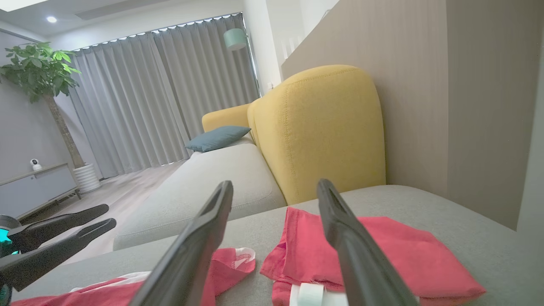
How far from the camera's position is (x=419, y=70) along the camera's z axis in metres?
0.46

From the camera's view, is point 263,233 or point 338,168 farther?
point 338,168

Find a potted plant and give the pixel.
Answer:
(38, 64)

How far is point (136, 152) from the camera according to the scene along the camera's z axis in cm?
356.1

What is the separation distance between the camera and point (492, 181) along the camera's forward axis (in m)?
0.48

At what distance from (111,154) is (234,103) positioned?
2267 mm

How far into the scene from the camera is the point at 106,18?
9.797ft

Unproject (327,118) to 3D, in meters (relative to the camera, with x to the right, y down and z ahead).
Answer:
(0.147, -0.135, 0.553)

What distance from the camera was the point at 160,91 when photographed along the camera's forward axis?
3376mm

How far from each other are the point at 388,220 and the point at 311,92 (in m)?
0.38

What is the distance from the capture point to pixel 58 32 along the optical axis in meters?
2.90

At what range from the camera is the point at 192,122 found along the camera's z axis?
3589mm

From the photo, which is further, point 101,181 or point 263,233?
point 101,181

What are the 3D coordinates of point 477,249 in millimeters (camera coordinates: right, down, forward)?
(269, 105, 264)

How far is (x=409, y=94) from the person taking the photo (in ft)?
1.66

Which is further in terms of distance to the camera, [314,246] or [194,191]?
[194,191]

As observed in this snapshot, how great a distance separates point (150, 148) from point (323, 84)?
376.6 centimetres

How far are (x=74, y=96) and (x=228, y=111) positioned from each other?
259.1 cm
